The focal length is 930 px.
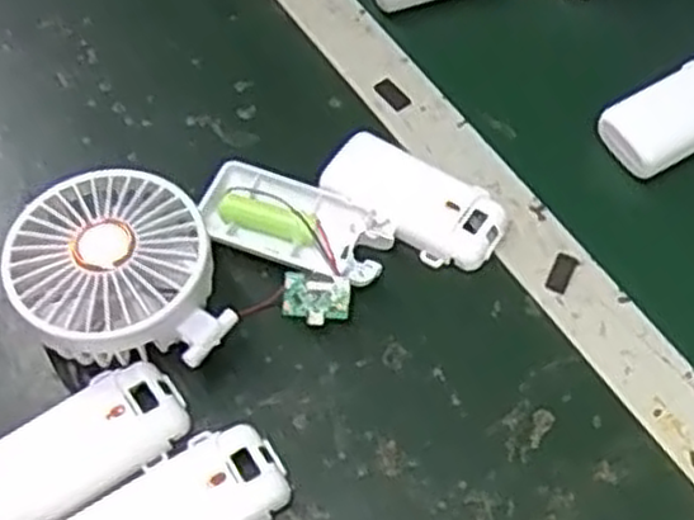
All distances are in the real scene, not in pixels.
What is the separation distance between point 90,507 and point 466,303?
0.192m

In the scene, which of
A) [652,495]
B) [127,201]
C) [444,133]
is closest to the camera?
[652,495]

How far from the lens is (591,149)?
2.046 ft

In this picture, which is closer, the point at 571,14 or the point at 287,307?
the point at 287,307

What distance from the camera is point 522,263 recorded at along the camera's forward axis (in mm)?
461

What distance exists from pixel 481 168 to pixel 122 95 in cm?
20.4

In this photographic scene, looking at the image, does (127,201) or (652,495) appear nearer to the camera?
(652,495)

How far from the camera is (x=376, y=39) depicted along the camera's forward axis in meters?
0.546

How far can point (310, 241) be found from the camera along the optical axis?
1.512 feet

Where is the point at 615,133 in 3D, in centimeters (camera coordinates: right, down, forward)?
(15.0, -7.1, 51.3)

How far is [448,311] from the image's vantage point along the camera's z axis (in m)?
0.449

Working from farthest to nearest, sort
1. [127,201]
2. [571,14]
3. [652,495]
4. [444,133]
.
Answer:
[571,14] → [444,133] → [127,201] → [652,495]

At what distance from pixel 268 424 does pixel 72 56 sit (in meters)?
0.259

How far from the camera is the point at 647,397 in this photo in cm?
42.4

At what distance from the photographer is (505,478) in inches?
15.92

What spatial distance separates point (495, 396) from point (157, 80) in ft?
0.860

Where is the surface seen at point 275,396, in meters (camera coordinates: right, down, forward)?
(-0.032, 0.062, 0.424)

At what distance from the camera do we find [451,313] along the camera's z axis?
1.469 ft

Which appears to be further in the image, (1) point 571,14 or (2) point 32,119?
(1) point 571,14

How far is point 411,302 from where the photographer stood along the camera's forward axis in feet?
1.483

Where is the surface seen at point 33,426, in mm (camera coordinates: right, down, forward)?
(-134, 72, 409)

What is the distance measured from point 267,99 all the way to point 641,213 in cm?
28.1

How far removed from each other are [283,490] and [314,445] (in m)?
0.026
